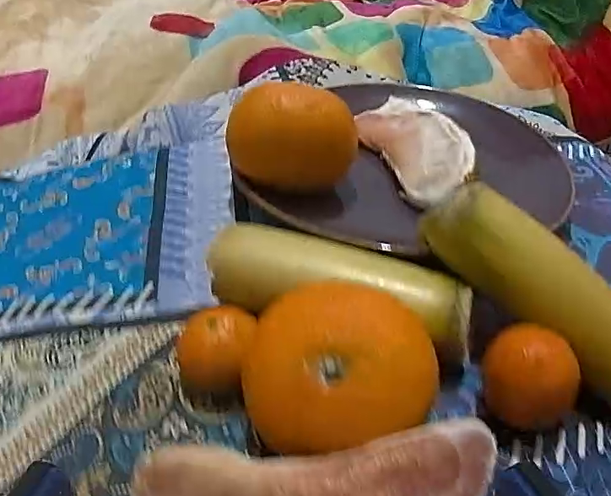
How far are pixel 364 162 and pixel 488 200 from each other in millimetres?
129

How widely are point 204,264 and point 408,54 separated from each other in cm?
44.8

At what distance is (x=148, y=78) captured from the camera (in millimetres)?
522

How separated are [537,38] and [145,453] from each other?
26.92 inches

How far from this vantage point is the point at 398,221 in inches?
10.30

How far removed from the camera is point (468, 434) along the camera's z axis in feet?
0.418

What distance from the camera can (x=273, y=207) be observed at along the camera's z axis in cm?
25.2

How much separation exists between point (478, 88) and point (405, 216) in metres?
0.378

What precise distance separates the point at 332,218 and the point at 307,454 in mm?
138

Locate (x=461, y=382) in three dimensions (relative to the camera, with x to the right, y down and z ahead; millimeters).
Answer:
(61, 51, 191)

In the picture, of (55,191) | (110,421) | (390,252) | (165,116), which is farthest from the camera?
(165,116)

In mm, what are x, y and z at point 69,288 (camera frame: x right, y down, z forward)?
(-116, 17, 237)

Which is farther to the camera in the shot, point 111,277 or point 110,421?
point 111,277

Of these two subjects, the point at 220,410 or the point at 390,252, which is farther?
the point at 390,252

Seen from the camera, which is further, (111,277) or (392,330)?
(111,277)

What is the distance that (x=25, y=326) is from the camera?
0.217m

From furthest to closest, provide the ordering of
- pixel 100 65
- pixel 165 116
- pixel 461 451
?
pixel 100 65, pixel 165 116, pixel 461 451

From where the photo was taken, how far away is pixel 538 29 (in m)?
0.655

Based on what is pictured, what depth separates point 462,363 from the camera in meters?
0.195

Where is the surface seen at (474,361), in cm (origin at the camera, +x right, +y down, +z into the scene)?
(6.9, 4.4, 19.9)

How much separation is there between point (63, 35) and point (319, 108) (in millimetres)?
517

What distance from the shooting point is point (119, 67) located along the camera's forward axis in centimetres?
52.2

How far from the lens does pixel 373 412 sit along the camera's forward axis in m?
0.140
